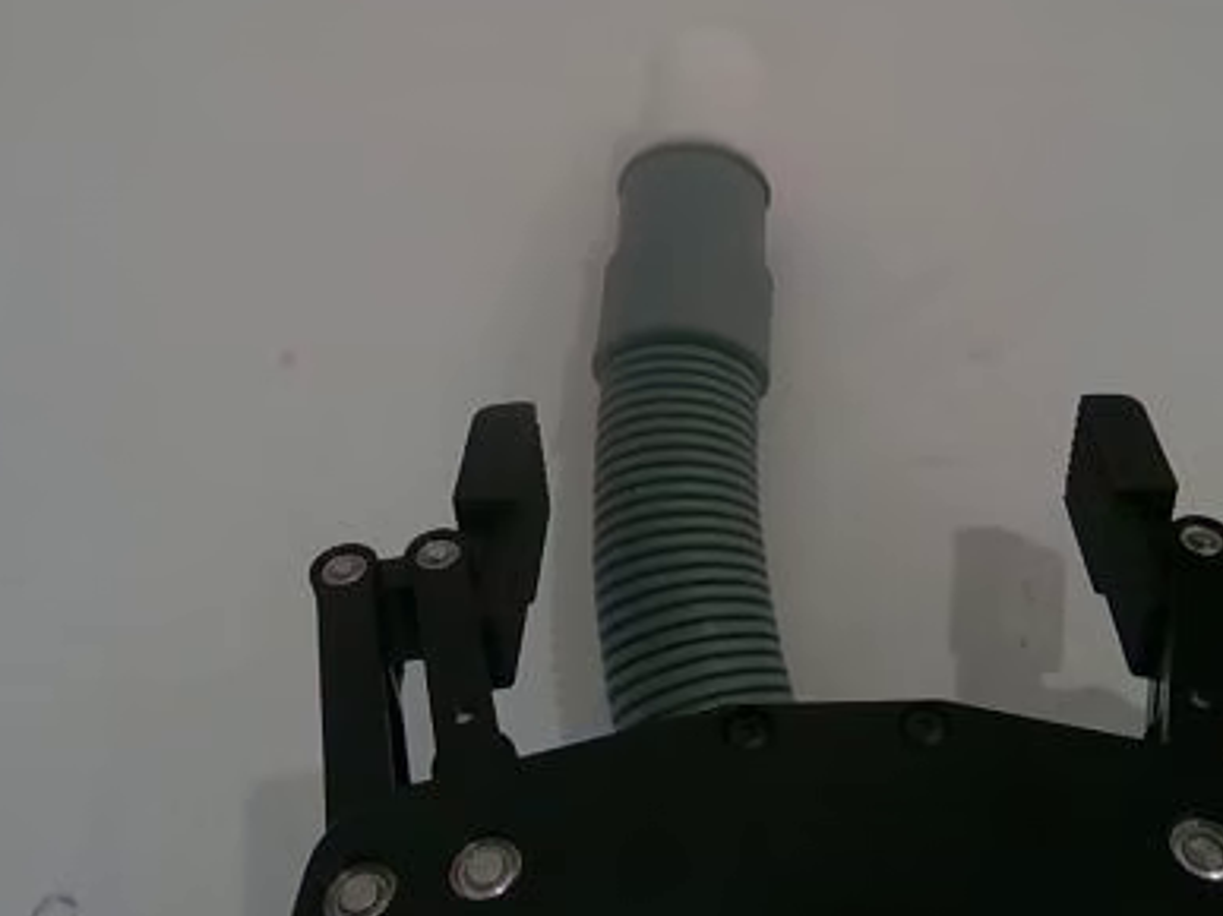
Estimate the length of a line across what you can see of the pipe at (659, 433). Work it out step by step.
Actual size ≈ 2.7 cm
Endpoints: (595, 436), (759, 429)
Size in the image = √((759 - 595)² + (436 - 429)²) = 164 px
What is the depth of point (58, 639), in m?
0.241
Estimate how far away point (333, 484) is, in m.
0.245
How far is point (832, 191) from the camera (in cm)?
25.4
